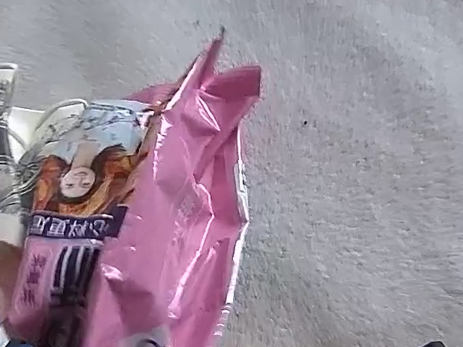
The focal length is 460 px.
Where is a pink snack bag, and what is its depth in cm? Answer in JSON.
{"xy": [125, 281], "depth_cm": 11.3}
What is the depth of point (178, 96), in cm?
14.2
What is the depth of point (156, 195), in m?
0.125
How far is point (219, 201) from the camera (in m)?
0.150
